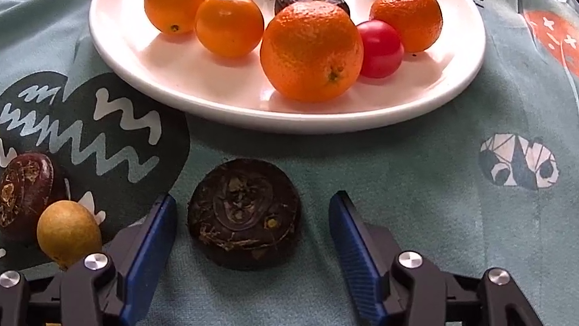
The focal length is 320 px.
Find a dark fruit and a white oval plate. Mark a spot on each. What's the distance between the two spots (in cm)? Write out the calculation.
Dark fruit: pixel (243, 213), depth ≈ 10.6 cm
White oval plate: pixel (176, 72), depth ≈ 16.5 cm
Difference across the image ≈ 6.8 cm
Depth difference = 16.5 − 10.6 = 5.9 cm
Straight-line distance = √(difference across the image² + depth difference²) = √(6.8² + 5.9²) = 9.0 cm
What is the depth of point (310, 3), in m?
0.128
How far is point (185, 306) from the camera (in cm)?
9.8
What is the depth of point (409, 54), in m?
0.174
